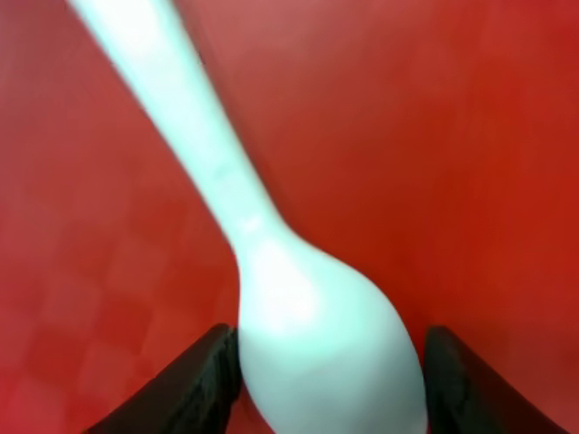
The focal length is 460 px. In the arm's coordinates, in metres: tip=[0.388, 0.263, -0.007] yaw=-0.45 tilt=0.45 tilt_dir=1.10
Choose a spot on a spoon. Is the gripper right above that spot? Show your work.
Spoon: pixel (306, 322)
Going straight down, the gripper lands at: (328, 347)
Gap right in the image ≈ -0.004 m
Gap up in the image ≈ 0.006 m
Image right, in the arm's axes = (cos(yaw), sin(yaw)) = (cos(-0.45), sin(-0.45)) = (0.900, -0.435)
Image up, in the arm's axes = (-sin(yaw), cos(yaw)) = (0.435, 0.900)
Move = gap right · image right + gap up · image up = -0.004 · (0.900, -0.435) + 0.006 · (0.435, 0.900) = (-0.001, 0.007) m
New position = tip + move = (0.388, 0.263) + (-0.001, 0.007) = (0.387, 0.270) m
Distance to move = √((-0.001)² + 0.007²) = 0.007 m
Lined up (within 0.02 m)? 0.007 < 0.02, so yes
